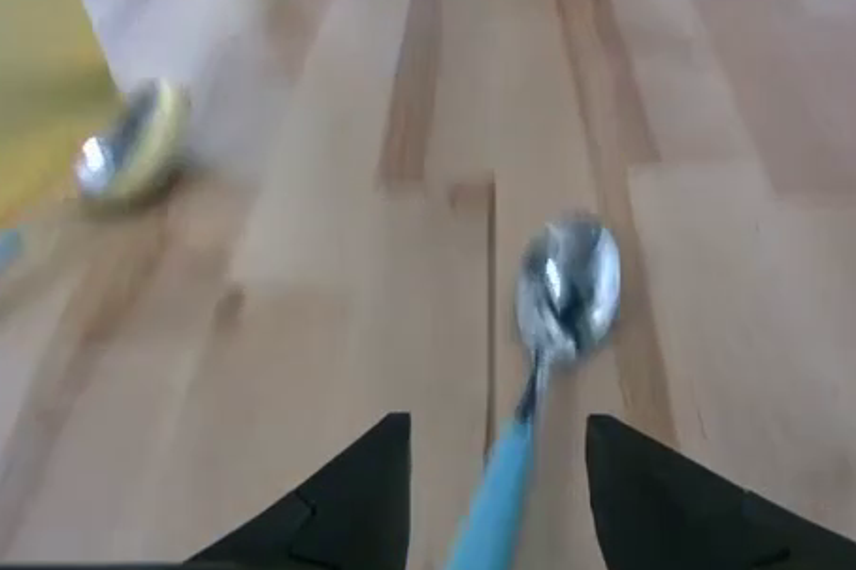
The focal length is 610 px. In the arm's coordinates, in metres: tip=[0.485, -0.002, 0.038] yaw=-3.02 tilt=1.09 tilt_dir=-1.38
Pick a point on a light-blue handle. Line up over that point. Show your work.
Light-blue handle: pixel (494, 482)
Where the gripper would land: (510, 522)
Error right in the picture ≈ -0.003 m
Error up in the picture ≈ 0.010 m
Picture right, in the arm's axes = (cos(yaw), sin(yaw)) = (cos(-3.02), sin(-3.02)) = (-0.993, -0.121)
Picture up, in the arm's axes = (-sin(yaw), cos(yaw)) = (0.121, -0.993)
Move = error right · picture right + error up · picture up = -0.003 · (-0.993, -0.121) + 0.010 · (0.121, -0.993) = (0.004, -0.010) m
New position = tip + move = (0.485, -0.002) + (0.004, -0.010) = (0.489, -0.012) m
Distance to move = √(0.004² + (-0.010)²) = 0.011 m
Lined up to begin with (within 0.02 m)? 0.011 < 0.02, so yes
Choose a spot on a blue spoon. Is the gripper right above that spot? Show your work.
Blue spoon: pixel (568, 287)
Where the gripper would land: (510, 522)
Error right in the picture ≈ 0.021 m
Error up in the picture ≈ 0.061 m
Picture right, in the arm's axes = (cos(yaw), sin(yaw)) = (cos(-3.02), sin(-3.02)) = (-0.993, -0.121)
Picture up, in the arm's axes = (-sin(yaw), cos(yaw)) = (0.121, -0.993)
Move = error right · picture right + error up · picture up = 0.021 · (-0.993, -0.121) + 0.061 · (0.121, -0.993) = (-0.013, -0.063) m
New position = tip + move = (0.485, -0.002) + (-0.013, -0.063) = (0.472, -0.065) m
Distance to move = √((-0.013)² + (-0.063)²) = 0.064 m
Lined up (within 0.02 m)? 0.064 ≥ 0.02, so no
